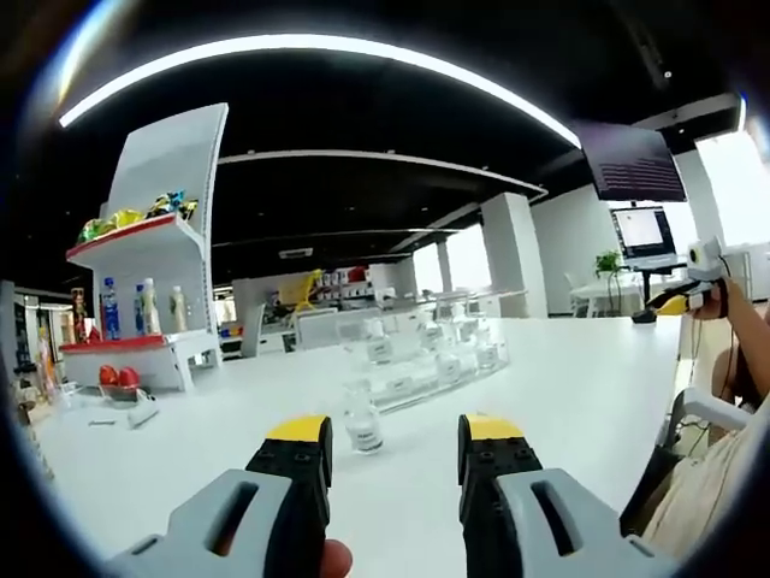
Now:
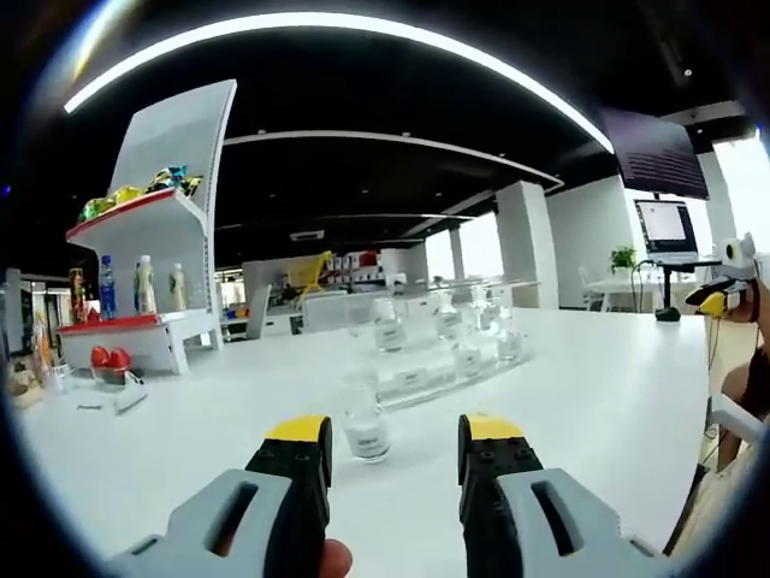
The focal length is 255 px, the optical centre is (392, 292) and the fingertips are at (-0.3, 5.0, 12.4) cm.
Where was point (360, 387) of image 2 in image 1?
[359, 391]
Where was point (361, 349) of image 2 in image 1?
[354, 363]
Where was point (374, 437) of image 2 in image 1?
[370, 432]
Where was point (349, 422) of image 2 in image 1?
[349, 420]
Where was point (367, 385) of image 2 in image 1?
[364, 390]
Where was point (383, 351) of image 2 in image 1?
[374, 363]
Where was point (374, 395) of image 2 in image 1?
[369, 400]
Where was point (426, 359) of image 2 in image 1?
[412, 369]
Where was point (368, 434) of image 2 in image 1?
[365, 430]
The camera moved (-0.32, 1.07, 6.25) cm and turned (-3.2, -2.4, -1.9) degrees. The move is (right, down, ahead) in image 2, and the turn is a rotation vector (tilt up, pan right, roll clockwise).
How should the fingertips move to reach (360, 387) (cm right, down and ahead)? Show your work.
Same point in image 1: (359, 391)
Lens distortion: too large to triangulate
Depth ≈ 21.5 cm
Right of the camera ≈ -2.9 cm
Down from the camera ≈ 8.4 cm
Offset = (right, down, depth) − fingertips = (-2.9, 8.4, 21.5) − (-0.3, 5.0, 12.4) = (-2.6, 3.4, 9.1) cm
Would closing now pinch that exact spot? no
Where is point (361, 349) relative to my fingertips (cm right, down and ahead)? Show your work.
Same point in image 1: (354, 363)
Lens distortion: small
With the camera's turn undone = (354, 363) rotated by (3.2, 2.4, 1.9) degrees = (363, 346)
Parallax in y = 346 − 349 = -3 px, too small to triangulate
Depth ≈ 38.6 cm
Right of the camera ≈ -4.8 cm
Down from the camera ≈ 8.8 cm
Offset = (right, down, depth) − fingertips = (-4.8, 8.8, 38.6) − (-0.3, 5.0, 12.4) = (-4.5, 3.8, 26.2) cm
Would closing now pinch that exact spot? no
